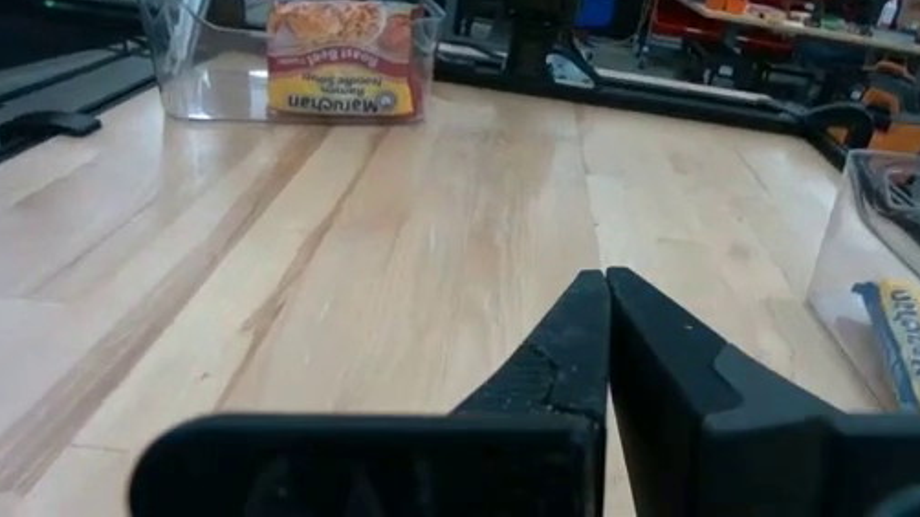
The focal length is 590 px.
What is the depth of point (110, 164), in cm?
42.0
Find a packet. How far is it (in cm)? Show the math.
Pixel: (347, 74)
Edge pixels: (268, 61), (422, 61)
Size in pixels = 422 - 268 = 154 px
Real size ≈ 12.9 cm
Distance = focal length × real size / size in pixels = 590 × 12.9 / 154 = 49.4 cm
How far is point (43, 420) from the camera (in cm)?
23.7
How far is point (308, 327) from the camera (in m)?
0.309
